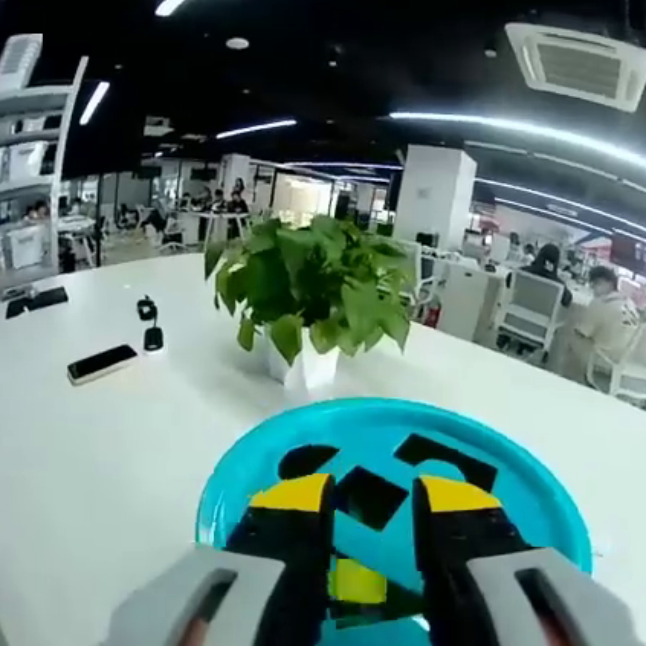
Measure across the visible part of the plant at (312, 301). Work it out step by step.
True size ≈ 18.4 cm
Opposite edges: (302, 227), (319, 351)
Size in the image = √((319 − 302)² + (351 − 227)²) = 125 px
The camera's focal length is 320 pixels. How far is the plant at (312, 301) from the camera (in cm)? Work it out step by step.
Distance from the camera = focal length × true size / size in the image = 320 × 18.4 / 125 = 47.1 cm
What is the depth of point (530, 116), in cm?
251.1
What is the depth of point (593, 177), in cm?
368.1
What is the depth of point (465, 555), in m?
0.06
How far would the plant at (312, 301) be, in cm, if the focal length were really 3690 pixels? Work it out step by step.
Distance from the camera = focal length × true size / size in the image = 3690 × 18.4 / 125 = 543.2 cm
